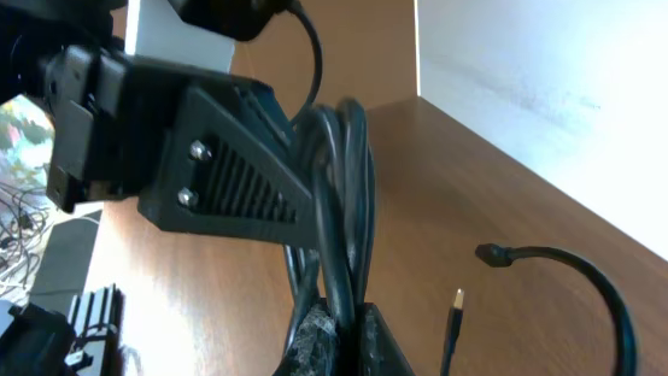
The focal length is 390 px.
- pixel column 435, row 188 distance to camera: 0.734m
- pixel column 70, row 171 distance to camera: 0.149m
- pixel column 264, row 251 distance to camera: 0.669m
- pixel column 666, row 218 distance to camera: 0.504m
- pixel column 81, row 317 distance to camera: 0.585m
- pixel column 211, row 309 distance to camera: 0.586m
